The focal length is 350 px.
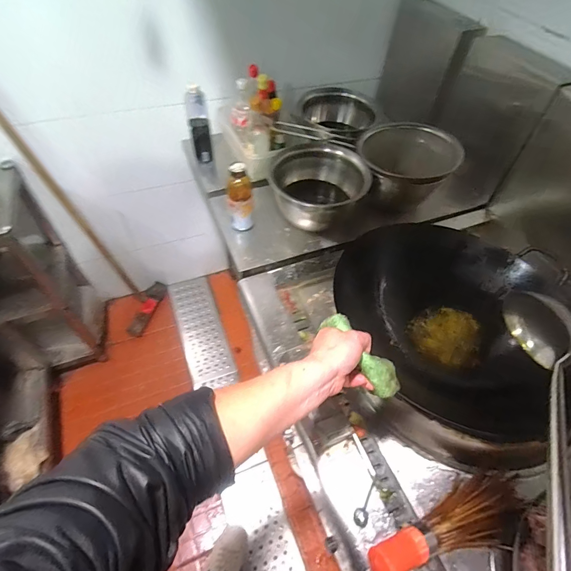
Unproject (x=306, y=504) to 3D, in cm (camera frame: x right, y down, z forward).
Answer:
(7.8, 81.8, 131.9)

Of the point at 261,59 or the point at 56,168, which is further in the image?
the point at 261,59

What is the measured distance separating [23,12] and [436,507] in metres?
1.428

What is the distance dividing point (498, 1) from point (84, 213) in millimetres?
1620

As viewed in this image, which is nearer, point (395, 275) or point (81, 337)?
point (395, 275)

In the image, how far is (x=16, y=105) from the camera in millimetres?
1034

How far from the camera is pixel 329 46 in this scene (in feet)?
4.840

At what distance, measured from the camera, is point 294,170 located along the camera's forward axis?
98.8cm

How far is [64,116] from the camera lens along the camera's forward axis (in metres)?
1.133

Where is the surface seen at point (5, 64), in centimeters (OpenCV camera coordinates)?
(-75.6, -59.7, 95.2)

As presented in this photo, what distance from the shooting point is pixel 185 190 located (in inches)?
63.62

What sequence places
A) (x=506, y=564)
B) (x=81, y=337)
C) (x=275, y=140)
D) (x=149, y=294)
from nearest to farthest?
1. (x=506, y=564)
2. (x=275, y=140)
3. (x=81, y=337)
4. (x=149, y=294)

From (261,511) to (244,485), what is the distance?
10.4 centimetres

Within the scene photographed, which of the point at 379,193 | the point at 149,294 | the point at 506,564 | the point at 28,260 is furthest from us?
the point at 149,294

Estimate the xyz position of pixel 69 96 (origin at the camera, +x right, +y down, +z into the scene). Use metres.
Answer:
(-0.676, -0.592, 1.106)

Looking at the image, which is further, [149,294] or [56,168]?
[149,294]

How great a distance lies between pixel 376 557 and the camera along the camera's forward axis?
50.9 cm

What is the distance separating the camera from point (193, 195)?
164.9 centimetres

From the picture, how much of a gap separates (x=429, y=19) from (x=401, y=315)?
1147mm

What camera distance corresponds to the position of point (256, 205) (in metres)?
1.007

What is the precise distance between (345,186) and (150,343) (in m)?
1.174

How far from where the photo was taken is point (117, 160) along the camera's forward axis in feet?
4.453

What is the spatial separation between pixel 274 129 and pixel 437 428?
0.956 meters
